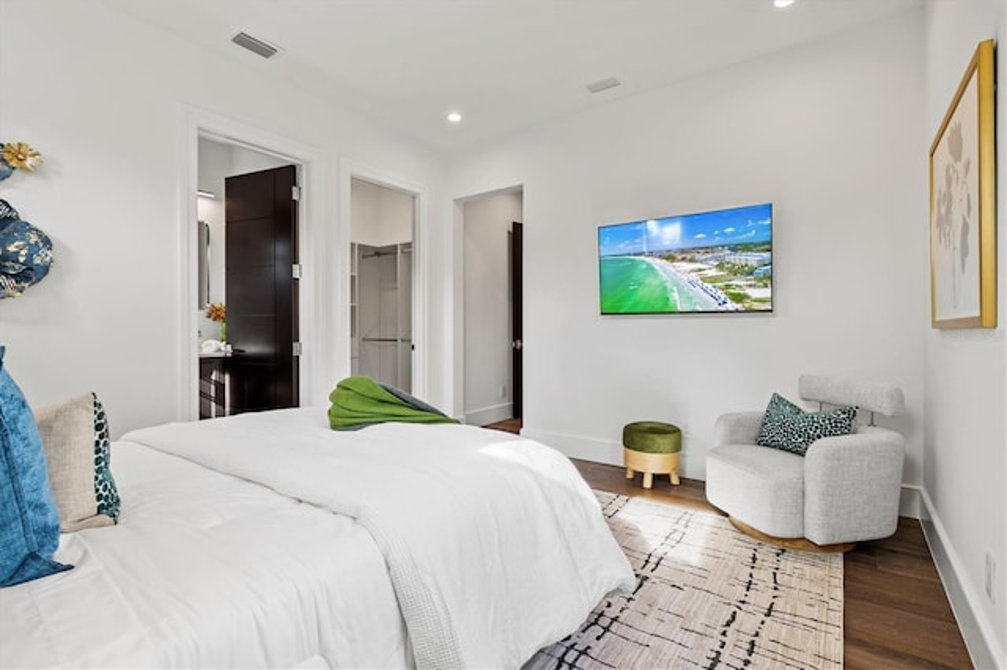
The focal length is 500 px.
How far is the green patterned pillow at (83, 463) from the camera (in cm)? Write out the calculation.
Opposite edges: (70, 399), (98, 527)
Real size ≈ 32.0 cm
Apparent size = √((98 − 70)² + (527 − 399)²) = 131 px
Distance = focal length × real size ÷ apparent size = 500 × 32.0 ÷ 131 = 122.1 cm
